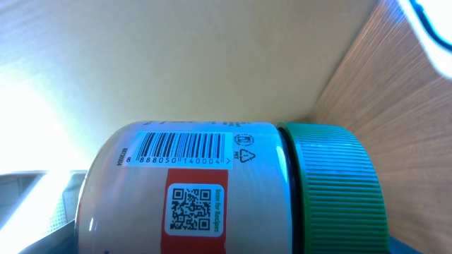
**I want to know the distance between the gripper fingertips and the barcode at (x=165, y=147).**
About 1.6 inches

